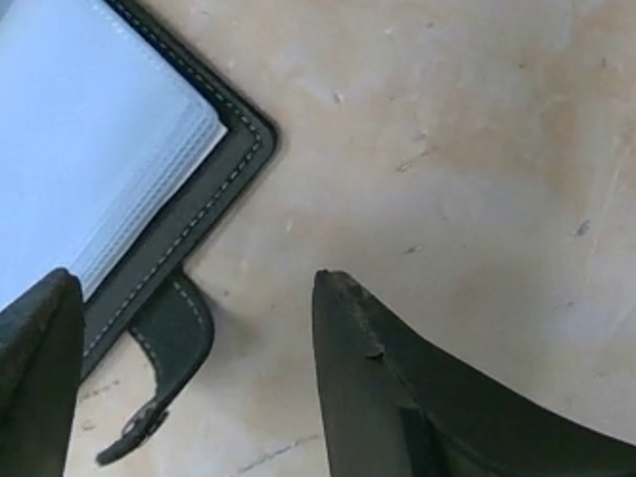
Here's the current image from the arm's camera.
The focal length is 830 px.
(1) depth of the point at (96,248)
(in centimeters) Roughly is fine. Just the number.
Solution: 19
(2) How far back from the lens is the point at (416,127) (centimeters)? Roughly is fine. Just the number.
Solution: 18
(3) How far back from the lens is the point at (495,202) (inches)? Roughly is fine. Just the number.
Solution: 7
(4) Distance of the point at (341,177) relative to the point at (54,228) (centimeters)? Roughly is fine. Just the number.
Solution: 7
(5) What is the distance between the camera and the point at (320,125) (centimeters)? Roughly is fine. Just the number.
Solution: 18
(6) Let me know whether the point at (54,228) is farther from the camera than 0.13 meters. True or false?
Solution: True.
